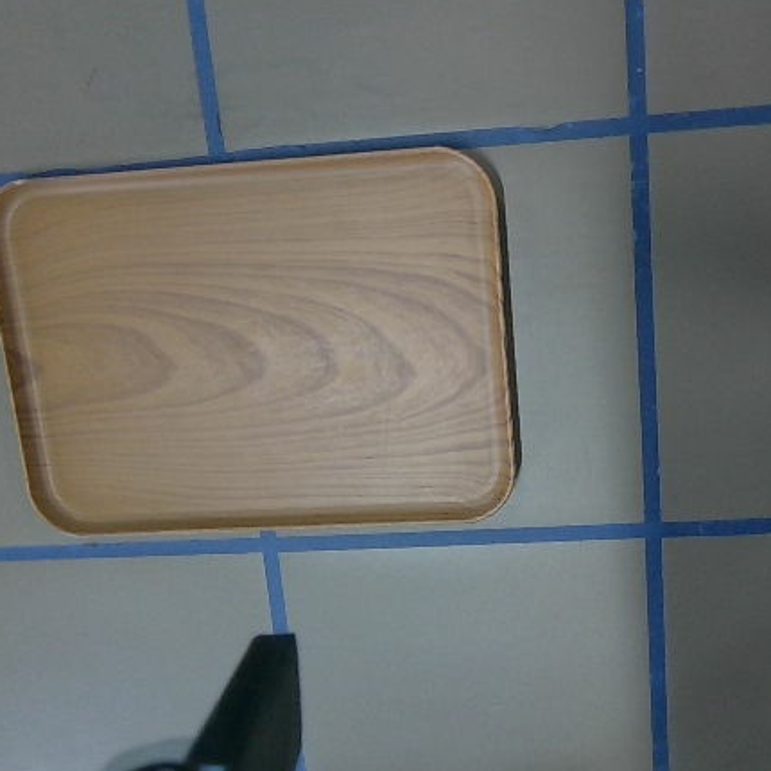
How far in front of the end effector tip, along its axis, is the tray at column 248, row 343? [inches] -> 13.9 inches
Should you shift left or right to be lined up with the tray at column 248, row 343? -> left
